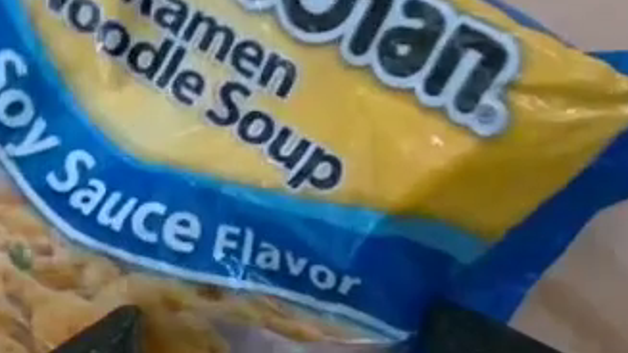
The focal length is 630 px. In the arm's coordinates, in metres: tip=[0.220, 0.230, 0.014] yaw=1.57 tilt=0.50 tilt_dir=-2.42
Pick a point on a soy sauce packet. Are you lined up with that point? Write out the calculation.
Soy sauce packet: at (250, 246)
Spot straight below the gripper: (292, 332)
Offset right in the image ≈ -0.002 m
Offset up in the image ≈ 0.015 m
Image right, in the arm's axes = (cos(yaw), sin(yaw)) = (cos(1.57), sin(1.57)) = (0.001, 1.000)
Image up, in the arm's axes = (-sin(yaw), cos(yaw)) = (-1.000, 0.001)
Move = offset right × image right + offset up × image up = -0.002 × (0.001, 1.000) + 0.015 × (-1.000, 0.001) = (-0.015, -0.002) m
Goal = tip + move = (0.220, 0.230) + (-0.015, -0.002) = (0.205, 0.228) m
Length of the move = √((-0.015)² + (-0.002)²) = 0.015 m
Lined up (within 0.02 m)? 0.015 < 0.02, so yes
